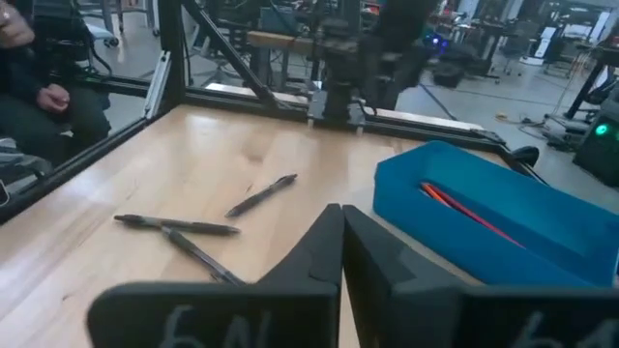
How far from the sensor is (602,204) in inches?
91.41

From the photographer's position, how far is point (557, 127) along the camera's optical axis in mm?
3455

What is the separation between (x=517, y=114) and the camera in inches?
152.21

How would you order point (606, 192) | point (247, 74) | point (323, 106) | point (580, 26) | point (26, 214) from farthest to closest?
point (580, 26)
point (606, 192)
point (323, 106)
point (247, 74)
point (26, 214)

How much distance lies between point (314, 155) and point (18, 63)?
1321 mm

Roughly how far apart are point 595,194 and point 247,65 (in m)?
3.010

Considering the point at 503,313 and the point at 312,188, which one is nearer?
the point at 503,313

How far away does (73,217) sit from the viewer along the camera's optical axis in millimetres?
351

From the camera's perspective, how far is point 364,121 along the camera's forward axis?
68.6 cm

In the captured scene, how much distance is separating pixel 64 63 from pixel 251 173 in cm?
55.0

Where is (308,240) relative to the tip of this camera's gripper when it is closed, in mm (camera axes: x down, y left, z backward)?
(-2, 11, 33)

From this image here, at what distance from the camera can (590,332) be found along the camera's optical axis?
0.037 metres

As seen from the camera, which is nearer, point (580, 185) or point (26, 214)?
point (26, 214)

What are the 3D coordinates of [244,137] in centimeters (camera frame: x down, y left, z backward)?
(-6.6, 12.2, -59.5)

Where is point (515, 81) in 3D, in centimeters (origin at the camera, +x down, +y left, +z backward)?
(-138.9, -316.5, -475.2)

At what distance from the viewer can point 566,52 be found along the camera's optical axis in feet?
13.999

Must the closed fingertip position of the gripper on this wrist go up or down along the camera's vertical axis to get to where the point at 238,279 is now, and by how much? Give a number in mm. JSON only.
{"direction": "down", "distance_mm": 86}

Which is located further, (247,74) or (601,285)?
(247,74)

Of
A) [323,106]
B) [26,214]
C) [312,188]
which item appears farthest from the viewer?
[323,106]

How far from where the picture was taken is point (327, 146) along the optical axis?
60.9 centimetres

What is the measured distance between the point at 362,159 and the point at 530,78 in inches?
206.79

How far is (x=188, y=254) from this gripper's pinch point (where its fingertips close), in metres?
0.265

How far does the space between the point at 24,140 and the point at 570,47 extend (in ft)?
18.974

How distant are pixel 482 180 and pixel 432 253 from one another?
180 mm

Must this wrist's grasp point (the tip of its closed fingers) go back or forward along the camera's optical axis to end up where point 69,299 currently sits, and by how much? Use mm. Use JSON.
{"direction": "forward", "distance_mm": 155}

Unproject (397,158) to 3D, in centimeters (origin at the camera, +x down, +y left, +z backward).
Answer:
(-2.0, -12.6, -44.7)

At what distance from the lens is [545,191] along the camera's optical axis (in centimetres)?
42.9
